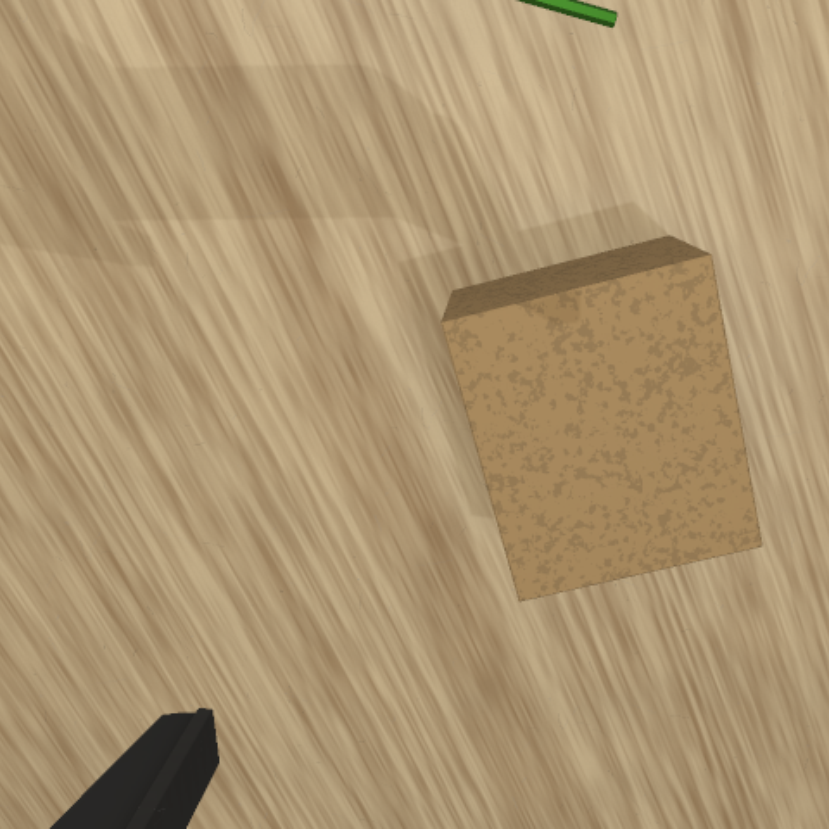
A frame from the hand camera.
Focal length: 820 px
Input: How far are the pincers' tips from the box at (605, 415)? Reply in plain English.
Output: About 18.0 centimeters straight-line.
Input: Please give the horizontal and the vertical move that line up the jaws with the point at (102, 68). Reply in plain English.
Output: 17.7 centimeters to the left and 11.5 centimeters up to line up with the point at (102, 68).
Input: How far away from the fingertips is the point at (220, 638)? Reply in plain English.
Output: Approximately 32.7 centimeters.
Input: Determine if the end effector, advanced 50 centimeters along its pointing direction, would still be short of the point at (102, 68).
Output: Nope
